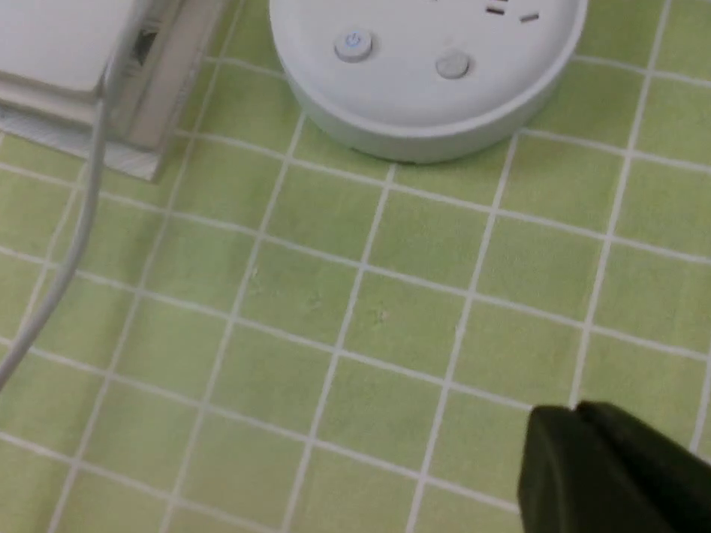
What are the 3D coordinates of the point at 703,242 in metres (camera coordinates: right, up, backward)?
(0.150, 0.010, -0.306)

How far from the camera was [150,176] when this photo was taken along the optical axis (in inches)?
12.41

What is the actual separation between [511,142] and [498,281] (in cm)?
6.6

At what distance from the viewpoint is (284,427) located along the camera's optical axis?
0.948ft

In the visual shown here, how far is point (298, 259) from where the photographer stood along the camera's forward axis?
0.308 m

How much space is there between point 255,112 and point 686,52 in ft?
0.663

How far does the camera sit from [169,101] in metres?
0.323

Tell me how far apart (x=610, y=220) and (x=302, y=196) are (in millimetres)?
137

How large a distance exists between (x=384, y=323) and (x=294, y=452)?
68 millimetres

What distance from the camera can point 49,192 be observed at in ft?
1.042

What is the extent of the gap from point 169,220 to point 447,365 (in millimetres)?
143

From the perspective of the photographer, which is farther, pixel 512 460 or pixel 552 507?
pixel 512 460

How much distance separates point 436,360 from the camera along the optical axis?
0.296 meters

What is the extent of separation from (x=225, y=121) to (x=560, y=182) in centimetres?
15.8

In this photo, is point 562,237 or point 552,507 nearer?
point 552,507

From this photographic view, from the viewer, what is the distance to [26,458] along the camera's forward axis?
28.7 cm

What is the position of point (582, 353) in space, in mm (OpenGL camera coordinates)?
(96, -37, -295)

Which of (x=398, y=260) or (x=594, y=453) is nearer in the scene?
(x=594, y=453)

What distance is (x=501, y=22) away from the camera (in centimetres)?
29.6

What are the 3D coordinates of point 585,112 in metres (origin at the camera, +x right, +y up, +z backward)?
(0.105, 0.071, -0.322)

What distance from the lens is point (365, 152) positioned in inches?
12.39
